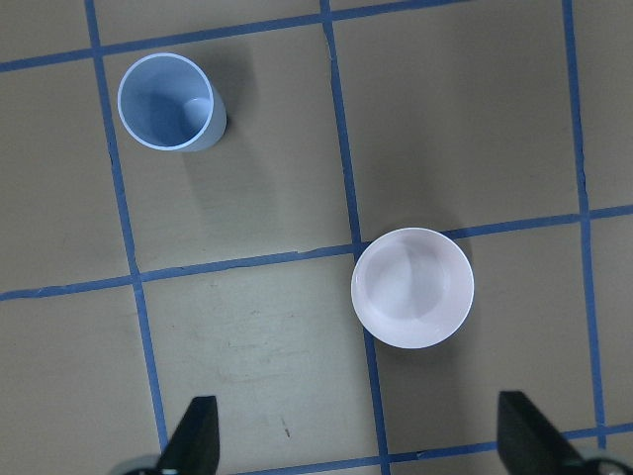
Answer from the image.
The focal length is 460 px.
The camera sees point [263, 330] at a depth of 502 millimeters.
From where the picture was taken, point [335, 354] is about 504 millimeters away.
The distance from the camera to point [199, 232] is 493 millimeters.
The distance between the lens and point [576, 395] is 512 millimeters.
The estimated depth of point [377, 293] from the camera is 492 millimeters.
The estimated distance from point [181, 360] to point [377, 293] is 227 millimeters.
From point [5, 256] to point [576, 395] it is 643 millimeters.
